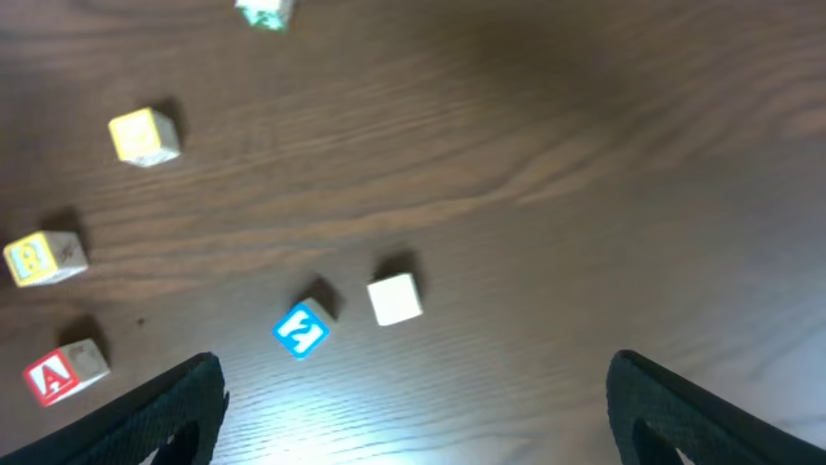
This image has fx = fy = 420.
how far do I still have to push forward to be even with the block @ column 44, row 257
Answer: 0.182 metres
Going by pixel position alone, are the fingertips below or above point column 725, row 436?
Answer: above
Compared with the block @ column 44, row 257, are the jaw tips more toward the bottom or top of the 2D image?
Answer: bottom
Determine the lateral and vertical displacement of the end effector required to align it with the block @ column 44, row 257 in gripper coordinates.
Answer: 0.255 metres to the left, 0.066 metres down
